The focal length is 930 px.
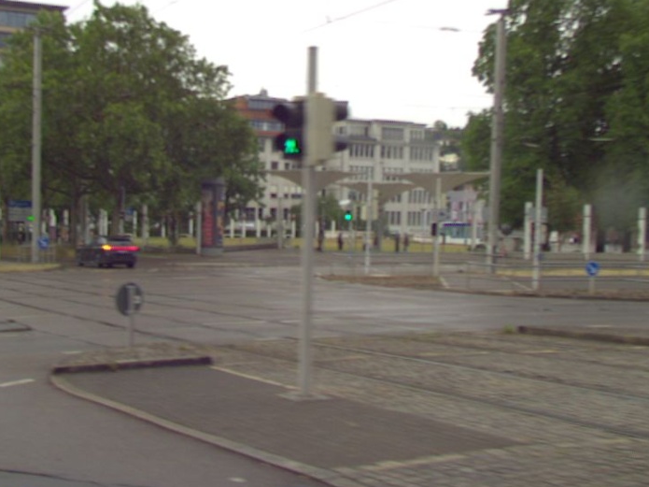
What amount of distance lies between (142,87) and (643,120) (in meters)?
39.4

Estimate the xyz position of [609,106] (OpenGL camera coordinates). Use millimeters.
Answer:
(21568, 10215, -74245)

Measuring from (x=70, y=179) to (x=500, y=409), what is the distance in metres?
54.5

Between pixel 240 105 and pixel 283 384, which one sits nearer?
pixel 283 384

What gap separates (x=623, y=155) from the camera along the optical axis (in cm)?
7355

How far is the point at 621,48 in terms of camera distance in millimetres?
72308

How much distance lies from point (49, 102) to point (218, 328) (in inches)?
1396

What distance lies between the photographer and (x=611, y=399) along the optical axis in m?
8.98

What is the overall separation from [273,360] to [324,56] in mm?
4507

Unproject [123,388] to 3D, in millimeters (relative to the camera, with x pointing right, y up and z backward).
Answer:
(-2040, -1428, -9269)

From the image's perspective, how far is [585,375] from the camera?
1045 cm

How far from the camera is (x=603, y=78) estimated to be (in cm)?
7979

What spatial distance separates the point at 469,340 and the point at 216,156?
39356 millimetres

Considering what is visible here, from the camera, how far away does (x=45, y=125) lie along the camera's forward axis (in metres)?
51.3

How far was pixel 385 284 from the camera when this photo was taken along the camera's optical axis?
36.1 m

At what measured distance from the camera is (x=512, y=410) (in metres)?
8.33

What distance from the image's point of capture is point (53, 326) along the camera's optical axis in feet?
55.3

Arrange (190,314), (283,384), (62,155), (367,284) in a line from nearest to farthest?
(283,384)
(190,314)
(367,284)
(62,155)

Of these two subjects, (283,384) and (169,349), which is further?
(169,349)

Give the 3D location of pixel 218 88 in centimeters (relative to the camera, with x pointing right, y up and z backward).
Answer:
(-668, 937, -5754)

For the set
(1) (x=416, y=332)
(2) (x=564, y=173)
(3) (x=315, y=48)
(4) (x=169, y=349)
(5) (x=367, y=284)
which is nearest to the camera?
(3) (x=315, y=48)

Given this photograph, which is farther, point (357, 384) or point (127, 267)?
point (127, 267)

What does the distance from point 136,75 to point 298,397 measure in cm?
4666
